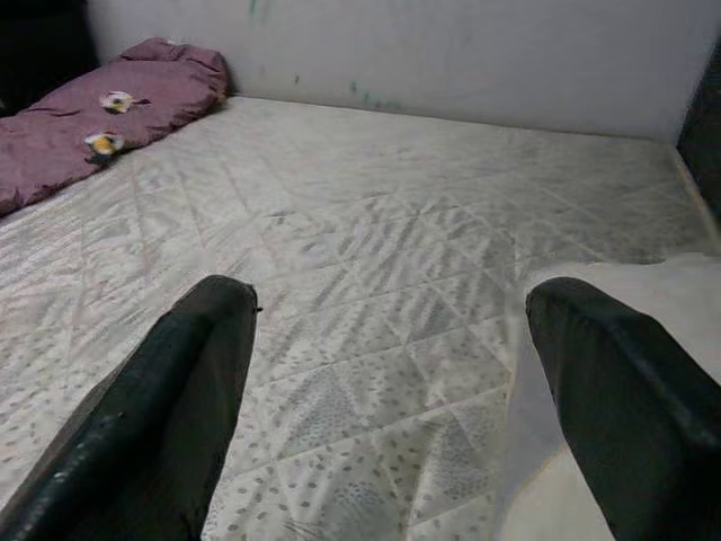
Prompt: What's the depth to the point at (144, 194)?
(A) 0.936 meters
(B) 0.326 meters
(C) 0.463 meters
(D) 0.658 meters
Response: (A)

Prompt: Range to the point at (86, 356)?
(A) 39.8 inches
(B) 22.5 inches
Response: (B)

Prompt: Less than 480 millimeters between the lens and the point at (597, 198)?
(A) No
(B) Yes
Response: (A)

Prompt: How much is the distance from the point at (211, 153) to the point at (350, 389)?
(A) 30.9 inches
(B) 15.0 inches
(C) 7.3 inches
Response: (A)

